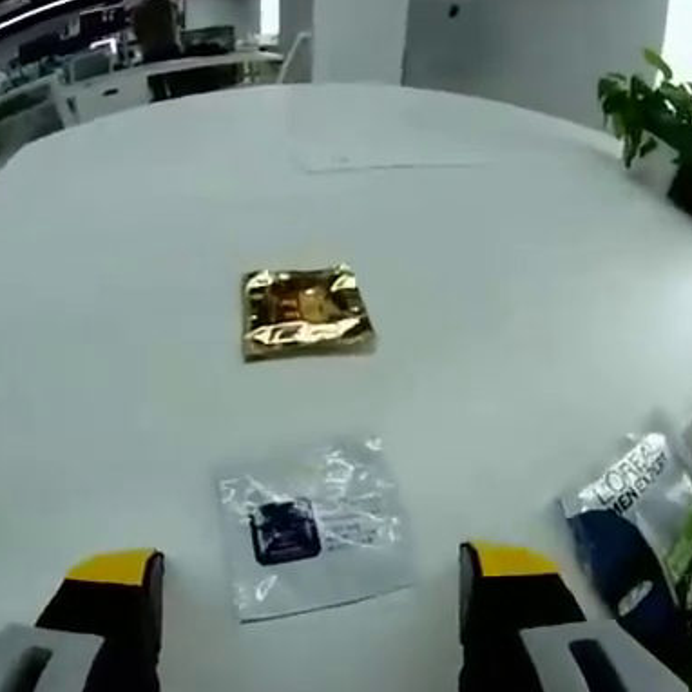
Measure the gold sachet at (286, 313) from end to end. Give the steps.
Physical size ≈ 6.4 cm
Opposite edges: (243, 316), (364, 308)
Size in pixels = √((364 - 243)² + (316 - 308)²) = 121 px
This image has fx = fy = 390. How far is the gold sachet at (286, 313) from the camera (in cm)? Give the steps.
Distance = focal length × physical size / size in pixels = 390 × 6.4 / 121 = 20.6 cm
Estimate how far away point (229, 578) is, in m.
0.117
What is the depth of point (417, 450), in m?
0.149
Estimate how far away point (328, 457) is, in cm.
14.8
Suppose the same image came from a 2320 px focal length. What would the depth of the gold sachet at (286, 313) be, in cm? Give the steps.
Distance = focal length × physical size / size in pixels = 2320 × 6.4 / 121 = 122.7 cm
